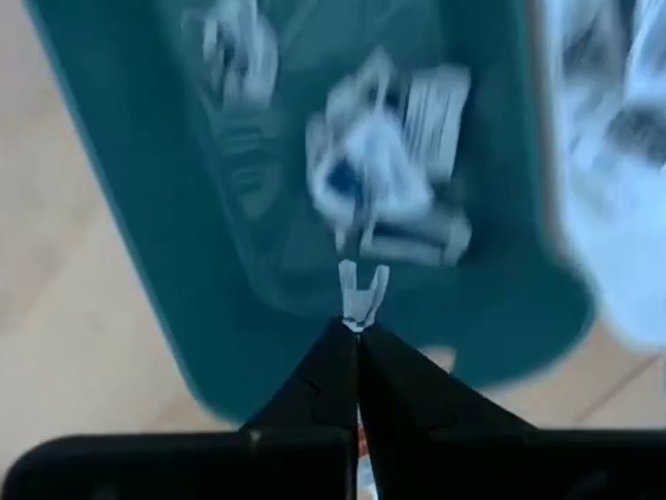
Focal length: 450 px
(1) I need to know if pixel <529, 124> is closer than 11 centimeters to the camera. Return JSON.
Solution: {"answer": false}
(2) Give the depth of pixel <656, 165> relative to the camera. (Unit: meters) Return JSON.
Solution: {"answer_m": 0.204}
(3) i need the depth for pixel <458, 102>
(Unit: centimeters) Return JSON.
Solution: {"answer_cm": 19.2}
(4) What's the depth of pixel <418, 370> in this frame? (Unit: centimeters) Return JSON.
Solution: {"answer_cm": 7.7}
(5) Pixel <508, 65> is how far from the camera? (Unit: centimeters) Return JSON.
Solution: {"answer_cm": 17.3}
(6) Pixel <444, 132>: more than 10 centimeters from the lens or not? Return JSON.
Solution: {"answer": true}
